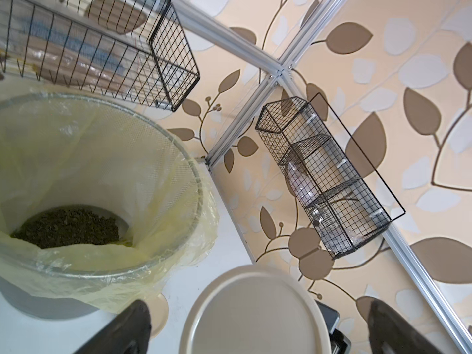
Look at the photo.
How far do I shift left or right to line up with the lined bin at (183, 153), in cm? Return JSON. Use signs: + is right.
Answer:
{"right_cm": -13.6}
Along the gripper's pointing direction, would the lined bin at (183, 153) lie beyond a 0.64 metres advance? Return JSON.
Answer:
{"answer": false}
